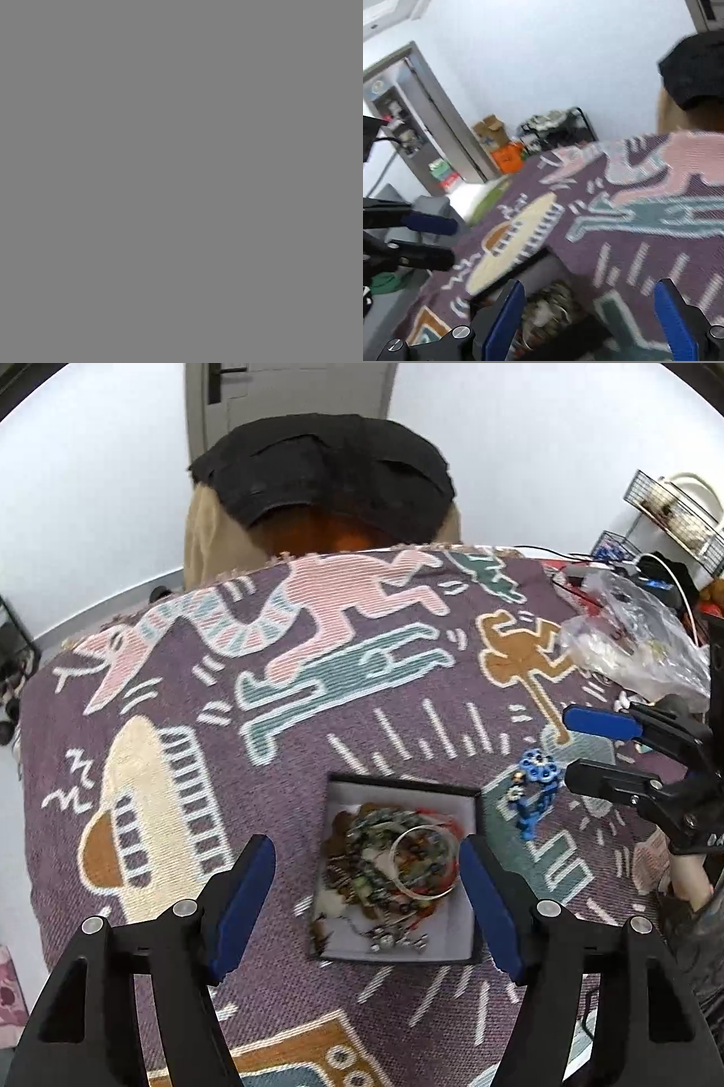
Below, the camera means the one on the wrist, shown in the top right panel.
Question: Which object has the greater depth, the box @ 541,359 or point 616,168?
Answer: Point 616,168

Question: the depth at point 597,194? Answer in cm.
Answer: 37.6 centimeters

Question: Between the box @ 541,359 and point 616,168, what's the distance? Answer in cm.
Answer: 32.6 centimeters

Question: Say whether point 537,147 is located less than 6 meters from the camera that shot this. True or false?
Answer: True

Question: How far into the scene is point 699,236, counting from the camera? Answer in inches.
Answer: 8.5 inches

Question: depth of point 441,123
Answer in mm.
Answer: 2784 millimeters

